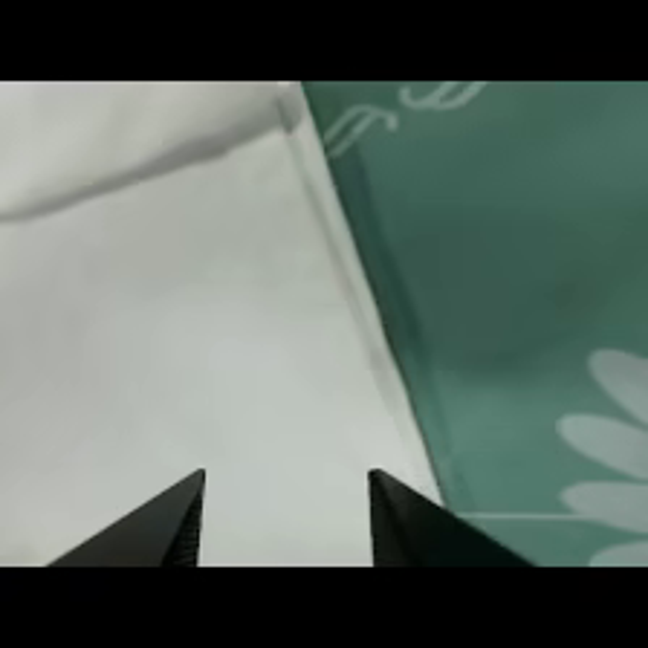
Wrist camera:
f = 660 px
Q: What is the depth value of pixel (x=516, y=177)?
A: 0.155 m
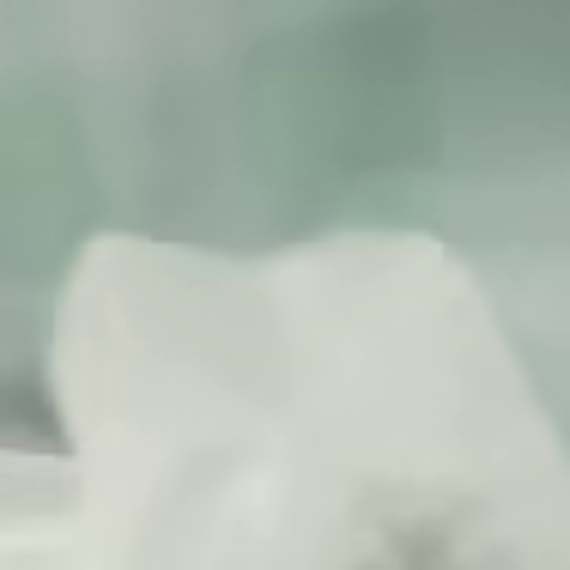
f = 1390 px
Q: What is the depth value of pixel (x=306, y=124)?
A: 0.259 m
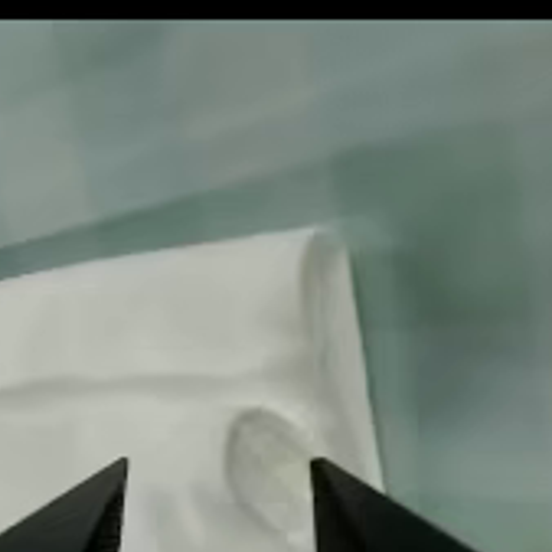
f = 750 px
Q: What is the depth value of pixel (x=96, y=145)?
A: 0.221 m
